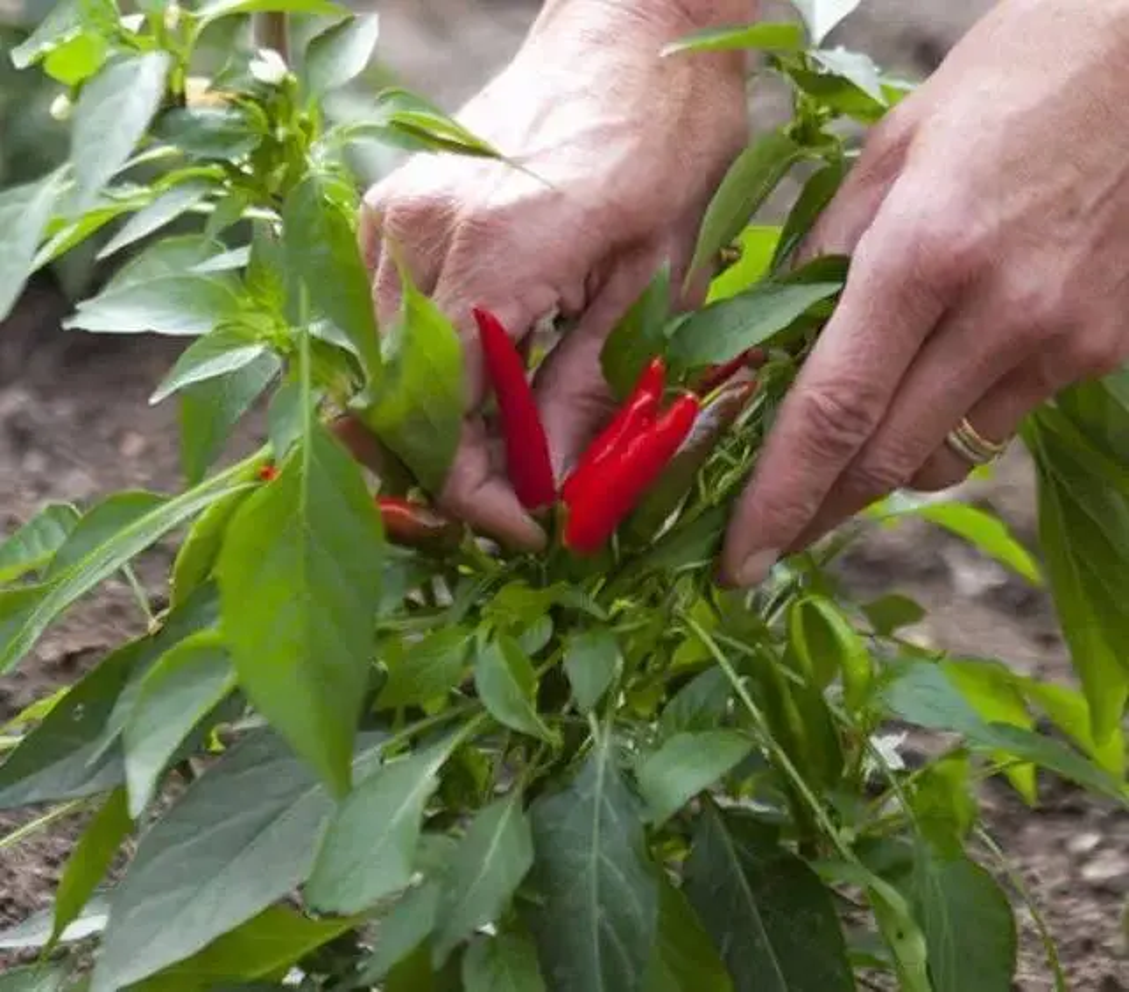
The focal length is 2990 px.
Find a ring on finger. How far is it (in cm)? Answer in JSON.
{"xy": [974, 443], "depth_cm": 82.9}
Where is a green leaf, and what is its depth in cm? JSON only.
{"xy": [306, 601], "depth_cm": 66.0}
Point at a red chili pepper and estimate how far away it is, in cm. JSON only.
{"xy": [517, 415], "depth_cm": 77.8}
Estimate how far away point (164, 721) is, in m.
0.72
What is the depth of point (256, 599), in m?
0.66
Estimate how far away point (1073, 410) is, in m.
0.87
